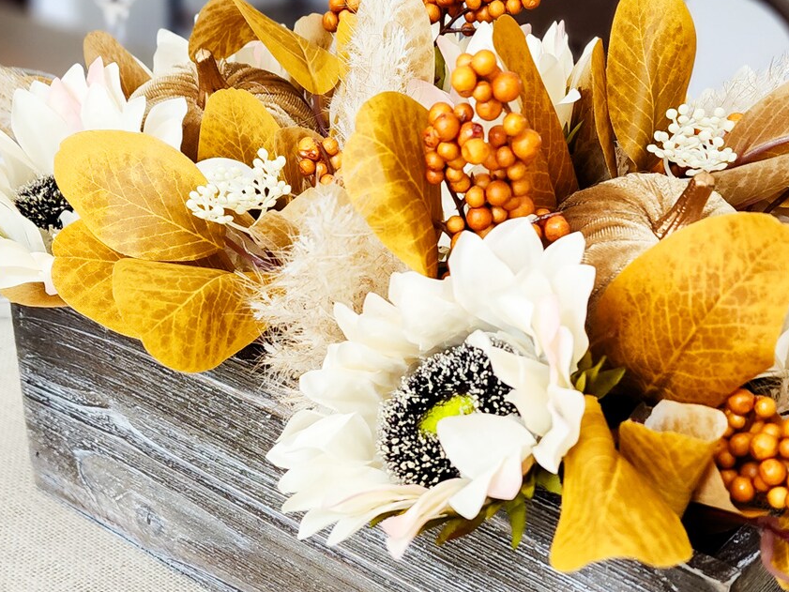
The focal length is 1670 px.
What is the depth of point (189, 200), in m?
0.550
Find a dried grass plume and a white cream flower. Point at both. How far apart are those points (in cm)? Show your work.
Dried grass plume: at (382, 34), depth ≈ 54.3 cm
White cream flower: at (441, 389), depth ≈ 49.8 cm
Offset across the image ≈ 11.8 cm
Depth offset = 54.3 - 49.8 = 4.5 cm
Straight-line distance = √(offset across the image² + depth offset²) = √(11.8² + 4.5²) = 12.6 cm
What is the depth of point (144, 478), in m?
0.646
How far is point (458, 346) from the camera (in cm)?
51.3
